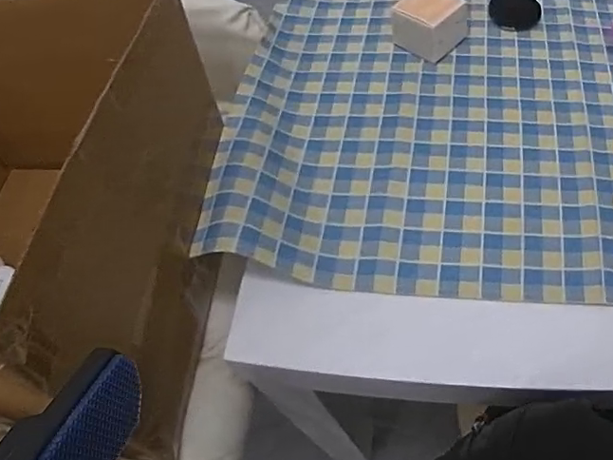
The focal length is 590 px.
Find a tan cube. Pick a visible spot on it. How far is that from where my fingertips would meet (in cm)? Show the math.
Where the fingertips would meet: pixel (379, 340), depth ≈ 13.1 cm
Tan cube: pixel (430, 21), depth ≈ 52.0 cm
Ahead = object depth - fingertip depth = 52.0 - 13.1 = 38.9 cm
Right of the fingertips ≈ 4.6 cm
Down from the fingertips ≈ -18.6 cm
Straight-line distance = √(ahead² + right² + down²) = √(38.9² + 4.6² + (-18.6)²) = 43.4 cm
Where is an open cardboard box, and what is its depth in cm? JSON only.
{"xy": [4, 165], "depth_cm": 56.0}
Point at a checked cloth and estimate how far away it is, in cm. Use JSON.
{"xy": [535, 155], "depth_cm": 47.8}
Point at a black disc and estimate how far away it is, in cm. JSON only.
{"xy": [515, 10], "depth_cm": 58.0}
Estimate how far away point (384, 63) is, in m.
0.56
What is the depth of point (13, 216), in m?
0.53
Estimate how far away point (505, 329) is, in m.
0.40
